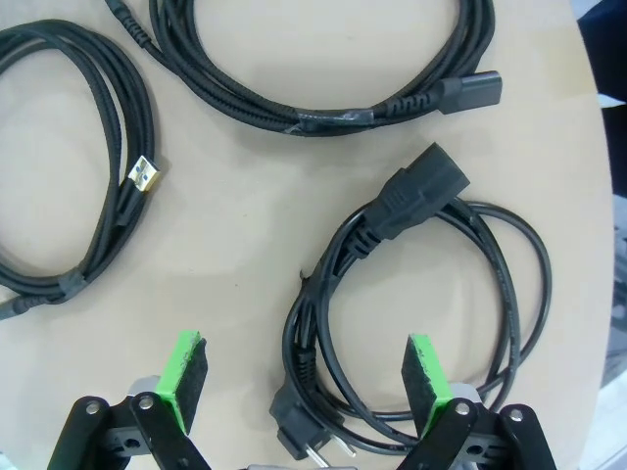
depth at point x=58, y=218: 6.4 in
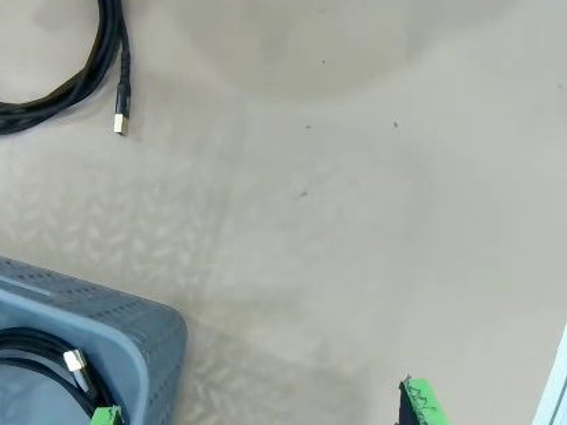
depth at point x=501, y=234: 12.6 in
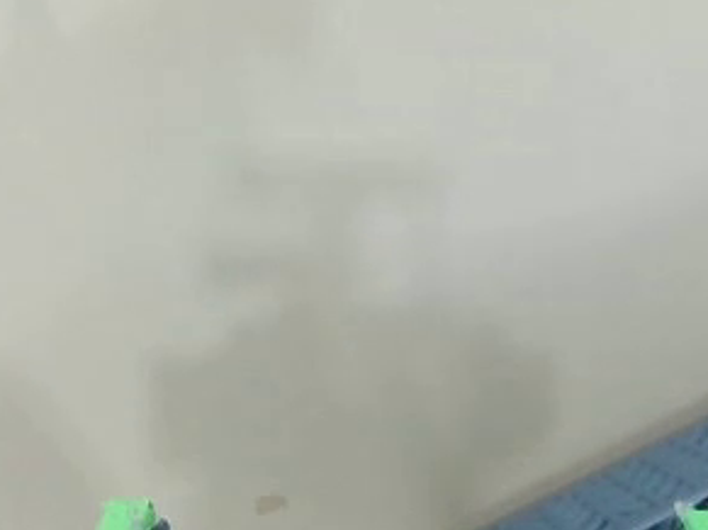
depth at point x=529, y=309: 14.3 in
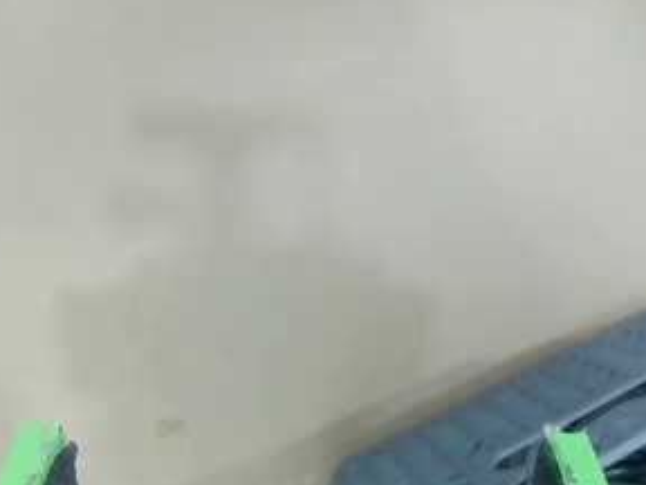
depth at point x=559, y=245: 15.1 in
